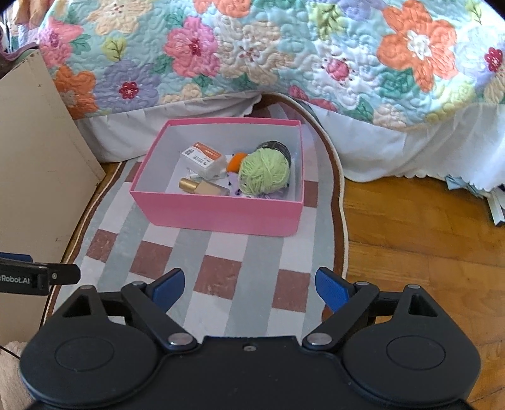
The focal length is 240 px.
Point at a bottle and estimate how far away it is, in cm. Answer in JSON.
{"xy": [192, 187], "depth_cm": 44.0}
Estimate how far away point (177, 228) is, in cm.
42.4
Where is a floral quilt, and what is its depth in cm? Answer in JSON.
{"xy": [397, 64], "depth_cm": 23.7}
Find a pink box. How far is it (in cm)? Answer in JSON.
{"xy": [160, 204], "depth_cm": 35.8}
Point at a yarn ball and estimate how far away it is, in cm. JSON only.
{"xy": [264, 172], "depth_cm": 36.4}
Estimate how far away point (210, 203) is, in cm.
33.9
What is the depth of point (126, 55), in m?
0.356
